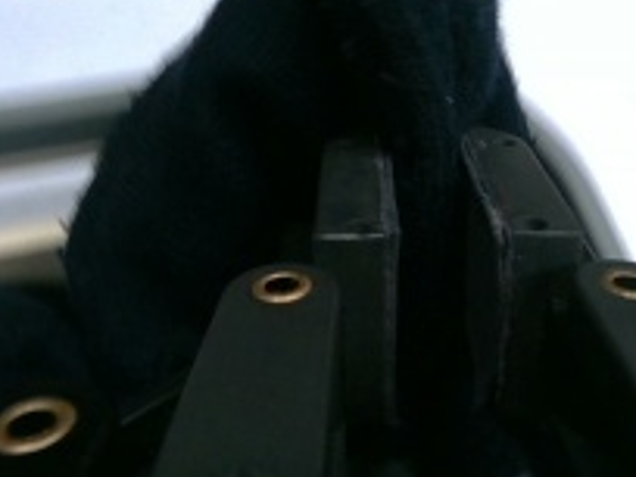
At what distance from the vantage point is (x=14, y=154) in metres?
0.218

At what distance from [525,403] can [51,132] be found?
0.590 ft

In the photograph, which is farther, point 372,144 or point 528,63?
point 528,63

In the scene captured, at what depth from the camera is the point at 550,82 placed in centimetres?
23.6

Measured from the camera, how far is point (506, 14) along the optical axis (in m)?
0.250

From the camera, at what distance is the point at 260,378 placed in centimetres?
6.6

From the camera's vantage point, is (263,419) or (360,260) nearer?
(263,419)

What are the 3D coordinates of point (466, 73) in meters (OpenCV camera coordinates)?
(0.025, -0.028, 0.112)

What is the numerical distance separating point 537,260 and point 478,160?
24 millimetres

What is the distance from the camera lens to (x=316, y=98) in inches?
4.32

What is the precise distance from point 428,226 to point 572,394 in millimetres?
36

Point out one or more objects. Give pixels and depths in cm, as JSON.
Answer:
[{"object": "dark cloth", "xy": [347, 45], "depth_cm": 10.4}]

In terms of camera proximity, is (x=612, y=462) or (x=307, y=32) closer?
(x=612, y=462)

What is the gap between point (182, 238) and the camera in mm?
124

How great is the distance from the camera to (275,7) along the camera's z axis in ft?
0.351

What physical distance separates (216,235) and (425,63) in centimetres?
4.7

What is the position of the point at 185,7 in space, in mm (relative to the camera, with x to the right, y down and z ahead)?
(-47, -82, 245)

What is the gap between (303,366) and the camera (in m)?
0.068
